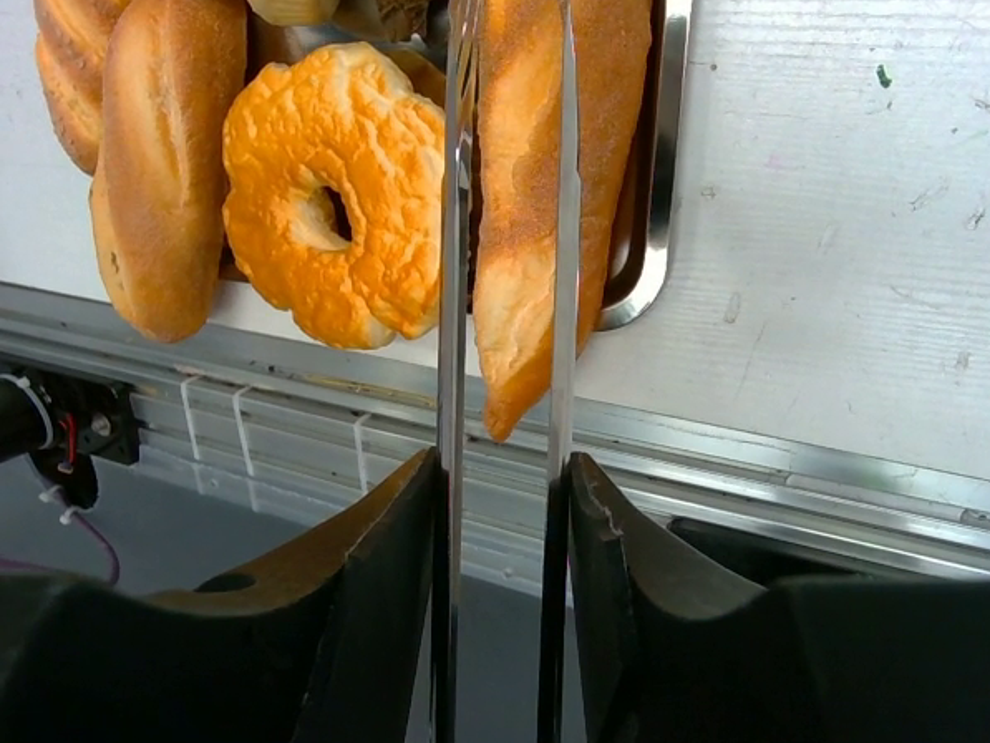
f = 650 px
If the doughnut seen at (337,121) were knocked straight sideways toward the farther of the photo's left and right edges, which edge would it head for, right or left?

right

A vertical line sweeps across the photo from left to right. Which does it reach last, the baguette seen at (174,68) or the doughnut seen at (337,121)?

the doughnut

With pixel x increasing to the right, is the image centre's x minus the baguette seen at (174,68)'s x-coordinate negative or positive?

positive

